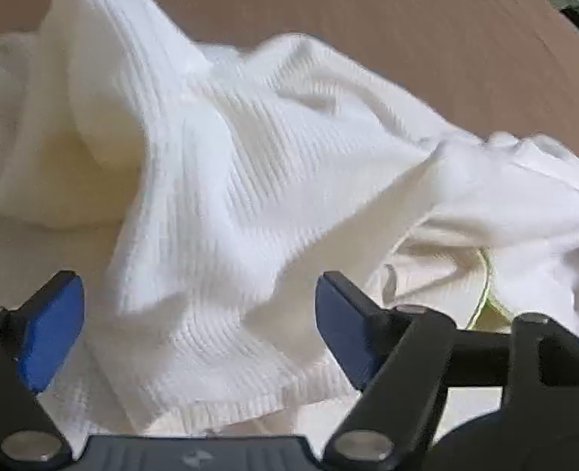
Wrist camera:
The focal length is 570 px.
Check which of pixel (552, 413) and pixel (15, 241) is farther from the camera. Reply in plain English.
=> Looks like pixel (15, 241).
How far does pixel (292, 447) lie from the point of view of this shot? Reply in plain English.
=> About 7.0 centimetres from the camera.
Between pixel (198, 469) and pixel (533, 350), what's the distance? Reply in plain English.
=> I get 5.9 centimetres.
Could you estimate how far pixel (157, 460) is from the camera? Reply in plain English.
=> Estimated at 6.5 centimetres.
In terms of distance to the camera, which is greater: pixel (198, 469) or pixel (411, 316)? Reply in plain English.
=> The farther one is pixel (411, 316).
